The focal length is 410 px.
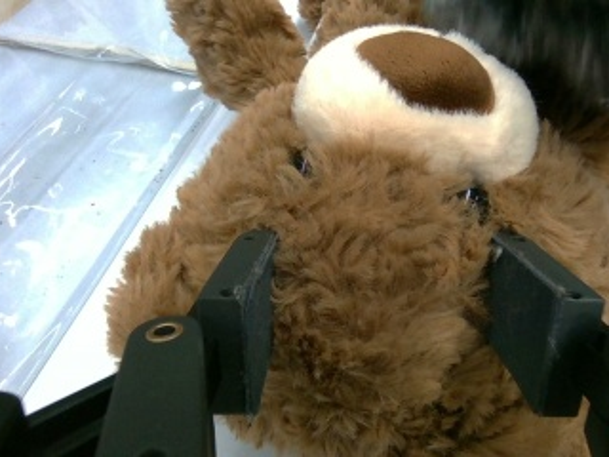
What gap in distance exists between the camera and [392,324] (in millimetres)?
84

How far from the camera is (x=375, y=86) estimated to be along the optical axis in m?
0.089

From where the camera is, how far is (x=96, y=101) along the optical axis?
0.285m

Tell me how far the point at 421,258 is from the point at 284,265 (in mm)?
29

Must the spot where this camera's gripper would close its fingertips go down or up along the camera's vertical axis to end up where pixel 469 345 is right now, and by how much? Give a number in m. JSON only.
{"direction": "down", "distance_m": 0.018}

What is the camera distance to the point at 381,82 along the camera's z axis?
9.0cm

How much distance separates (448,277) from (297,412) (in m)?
0.042

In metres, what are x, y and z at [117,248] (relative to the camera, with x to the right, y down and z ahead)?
(-0.096, 0.010, 0.223)

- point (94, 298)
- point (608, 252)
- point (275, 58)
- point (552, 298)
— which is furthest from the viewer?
point (94, 298)

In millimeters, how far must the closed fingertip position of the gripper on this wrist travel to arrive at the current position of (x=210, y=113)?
193

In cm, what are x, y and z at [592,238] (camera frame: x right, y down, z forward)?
(6.7, 0.2, 9.0)

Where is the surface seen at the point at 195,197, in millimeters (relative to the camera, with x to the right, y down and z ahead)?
(-26, -8, 103)

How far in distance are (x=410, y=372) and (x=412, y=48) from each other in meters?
0.071

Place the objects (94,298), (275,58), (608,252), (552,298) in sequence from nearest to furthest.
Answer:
(552,298) → (608,252) → (275,58) → (94,298)

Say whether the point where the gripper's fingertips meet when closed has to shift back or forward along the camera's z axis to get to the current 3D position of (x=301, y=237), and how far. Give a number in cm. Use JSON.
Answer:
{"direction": "back", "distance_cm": 2.3}

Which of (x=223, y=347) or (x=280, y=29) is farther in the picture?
(x=280, y=29)

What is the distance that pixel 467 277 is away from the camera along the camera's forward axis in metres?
0.085

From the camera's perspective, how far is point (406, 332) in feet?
0.273

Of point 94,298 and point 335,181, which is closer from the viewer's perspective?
point 335,181

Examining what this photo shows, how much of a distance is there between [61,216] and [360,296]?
0.211 m

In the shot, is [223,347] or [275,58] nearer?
[223,347]

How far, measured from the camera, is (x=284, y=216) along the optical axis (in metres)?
0.093

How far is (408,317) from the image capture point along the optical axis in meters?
0.084

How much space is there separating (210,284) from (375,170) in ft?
0.139

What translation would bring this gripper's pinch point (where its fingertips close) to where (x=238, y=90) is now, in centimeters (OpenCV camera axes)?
(-4.7, -6.5, 6.2)

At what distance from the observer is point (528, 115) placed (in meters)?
0.090

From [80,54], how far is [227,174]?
0.909 ft
